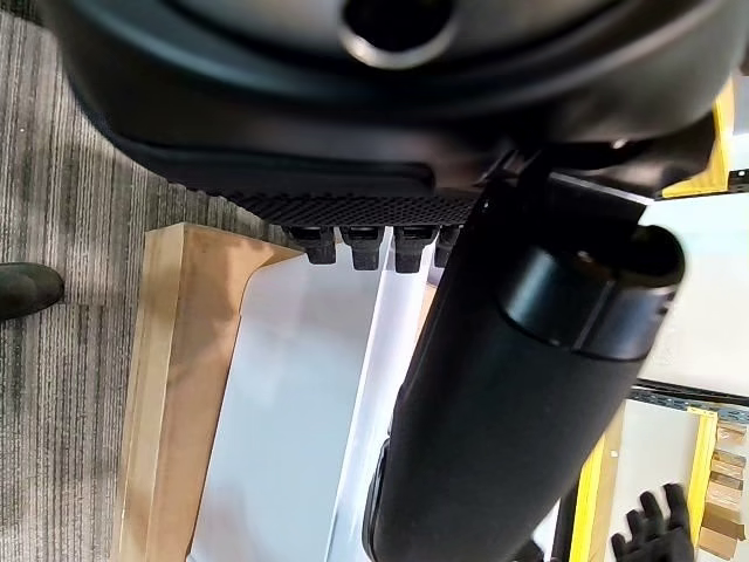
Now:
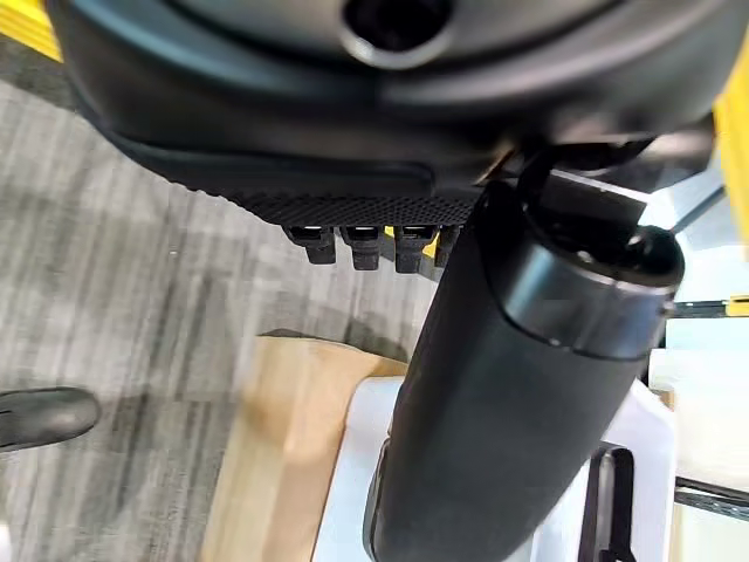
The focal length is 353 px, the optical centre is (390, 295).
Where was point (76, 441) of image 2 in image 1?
out of view
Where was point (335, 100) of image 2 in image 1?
on the gripper
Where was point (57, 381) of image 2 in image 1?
out of view
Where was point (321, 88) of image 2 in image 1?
on the gripper
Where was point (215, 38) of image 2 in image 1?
on the gripper
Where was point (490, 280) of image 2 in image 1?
on the gripper
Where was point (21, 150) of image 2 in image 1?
out of view
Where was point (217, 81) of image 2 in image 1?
on the gripper
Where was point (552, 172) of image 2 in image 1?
on the gripper
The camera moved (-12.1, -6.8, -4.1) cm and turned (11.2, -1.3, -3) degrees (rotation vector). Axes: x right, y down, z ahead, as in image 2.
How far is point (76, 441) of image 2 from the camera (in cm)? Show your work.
Match in image 1: out of view, so can't triangulate
Depth ~ 44.3 cm
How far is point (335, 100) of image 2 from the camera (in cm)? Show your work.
Match in image 1: it moves with the camera, so can't triangulate
Depth ~ 4.5 cm
